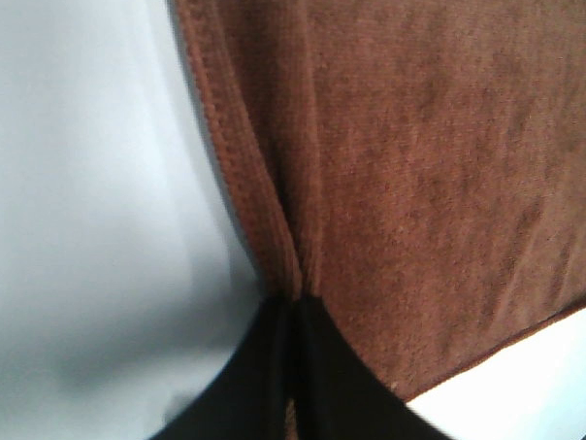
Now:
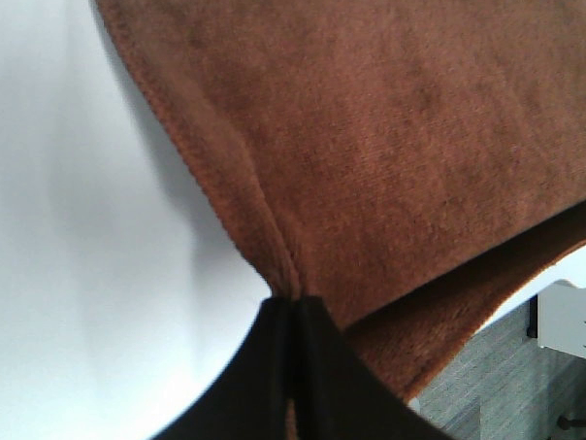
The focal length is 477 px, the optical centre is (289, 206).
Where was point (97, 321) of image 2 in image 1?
out of view
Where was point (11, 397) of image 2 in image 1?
out of view
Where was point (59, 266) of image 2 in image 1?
out of view
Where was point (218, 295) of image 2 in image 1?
out of view
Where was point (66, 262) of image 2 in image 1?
out of view
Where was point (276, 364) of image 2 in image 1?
on the gripper
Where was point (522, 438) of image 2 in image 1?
out of view
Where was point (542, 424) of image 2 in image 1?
out of view
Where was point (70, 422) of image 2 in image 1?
out of view
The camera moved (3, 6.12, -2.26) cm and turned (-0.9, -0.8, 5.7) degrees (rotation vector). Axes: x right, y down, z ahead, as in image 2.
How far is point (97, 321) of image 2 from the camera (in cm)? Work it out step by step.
Same point in image 1: out of view, so can't triangulate
Depth ~ 14.1 cm
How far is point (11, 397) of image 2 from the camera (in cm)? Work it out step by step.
Same point in image 1: out of view, so can't triangulate
Depth ~ 12.9 cm
